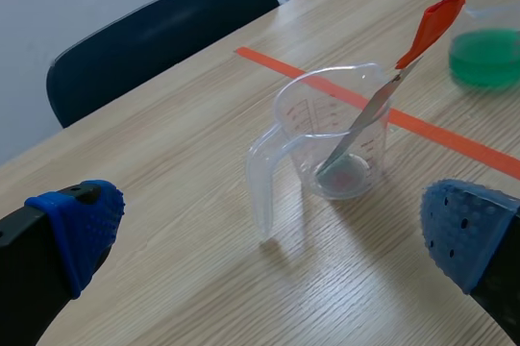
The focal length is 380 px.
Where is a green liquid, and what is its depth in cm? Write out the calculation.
Location: (485, 58)
Edges: (493, 29), (493, 86)
Size in pixels = 86 − 29 = 57 px
True size ≈ 5.5 cm
Depth = focal length × true size ÷ size in pixels = 380 × 5.5 ÷ 57 = 36.7 cm
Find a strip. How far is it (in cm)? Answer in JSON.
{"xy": [515, 168], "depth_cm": 30.3}
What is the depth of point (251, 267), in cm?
30.6
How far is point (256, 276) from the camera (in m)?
0.299
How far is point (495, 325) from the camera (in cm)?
22.8
